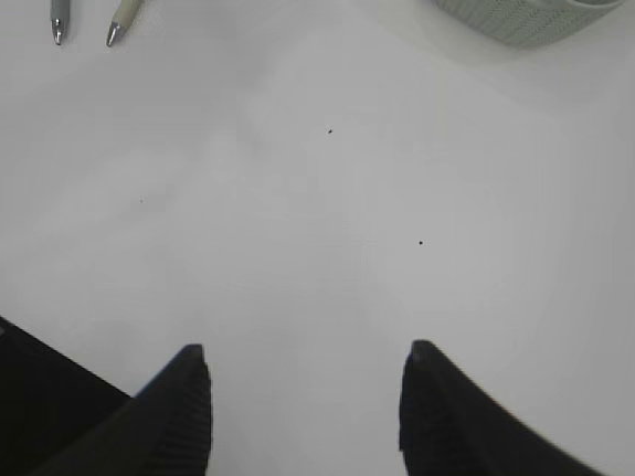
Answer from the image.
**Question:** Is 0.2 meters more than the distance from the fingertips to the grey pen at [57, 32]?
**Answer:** no

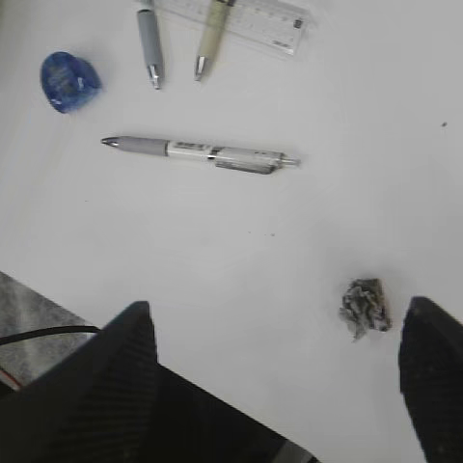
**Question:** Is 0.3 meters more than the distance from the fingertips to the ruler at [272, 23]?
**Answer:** yes

